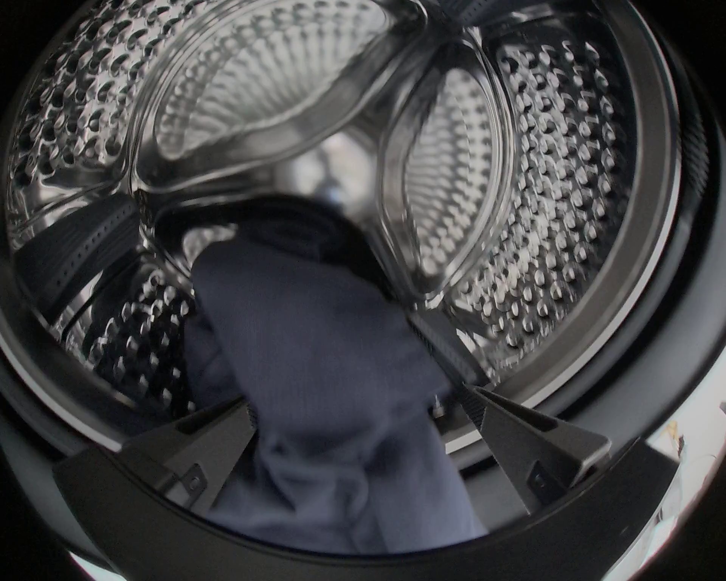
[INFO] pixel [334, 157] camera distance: 15.5 centimeters.
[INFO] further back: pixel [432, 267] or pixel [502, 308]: Pixel [432, 267].
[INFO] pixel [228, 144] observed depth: 13.6 centimeters.
